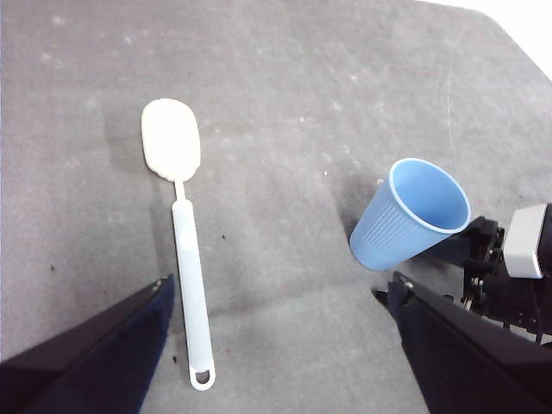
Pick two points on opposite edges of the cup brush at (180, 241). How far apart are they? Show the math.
Actual span: about 26.6 cm
Edges: (167, 99), (194, 388)
Apparent span = sqrt((194 - 167)^2 + (388 - 99)^2) = 290 px
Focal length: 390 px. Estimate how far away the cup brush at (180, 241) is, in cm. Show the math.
Depth = focal length * actual span / apparent span = 390 * 26.6 / 290 = 35.8 cm
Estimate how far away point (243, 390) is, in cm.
31.3
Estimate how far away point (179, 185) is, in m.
0.387
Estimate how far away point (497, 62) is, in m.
0.832
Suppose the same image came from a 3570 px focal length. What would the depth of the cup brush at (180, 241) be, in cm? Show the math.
Depth = focal length * actual span / apparent span = 3570 * 26.6 / 290 = 327.5 cm
